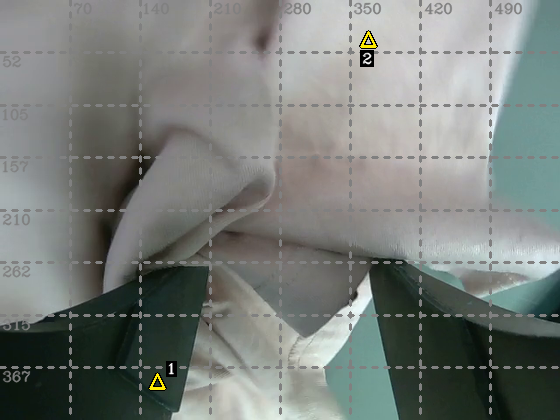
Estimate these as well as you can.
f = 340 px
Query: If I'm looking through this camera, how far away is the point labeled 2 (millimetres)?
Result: Looks like 112 mm.
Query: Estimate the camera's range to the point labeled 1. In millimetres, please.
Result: Close to 95 mm.
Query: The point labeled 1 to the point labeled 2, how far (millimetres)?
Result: I'd say 123 mm.
